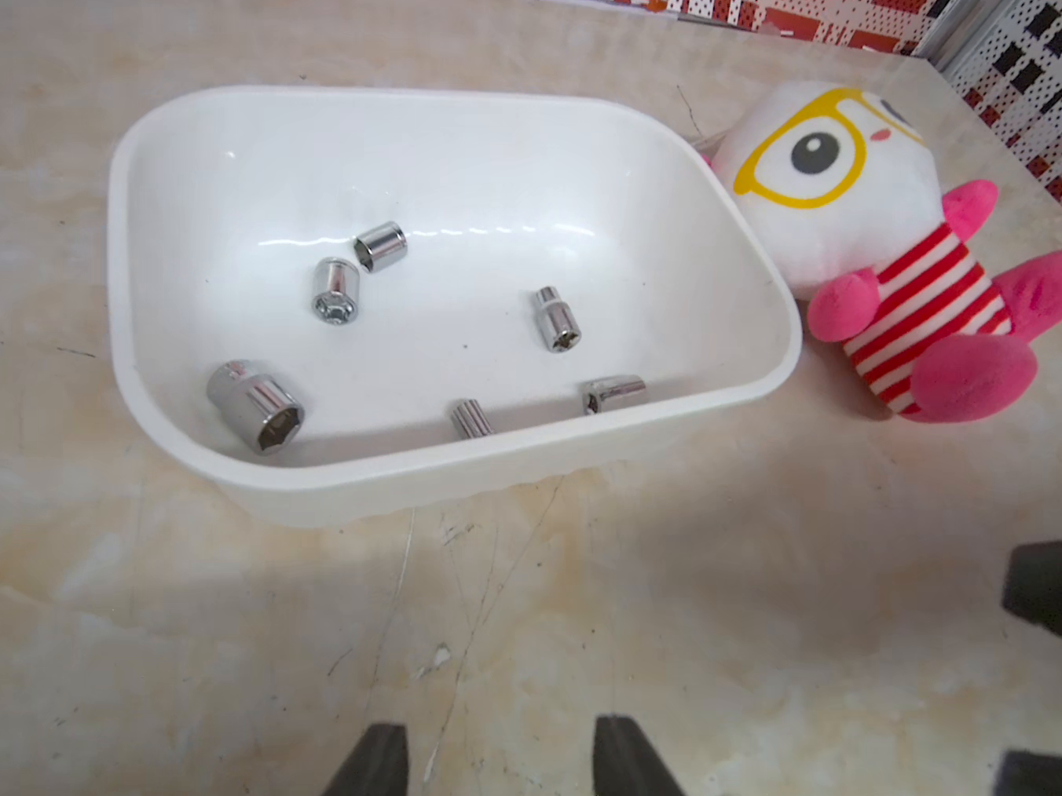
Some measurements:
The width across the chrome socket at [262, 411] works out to 2 centimeters.
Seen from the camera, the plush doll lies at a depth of 26 centimeters.
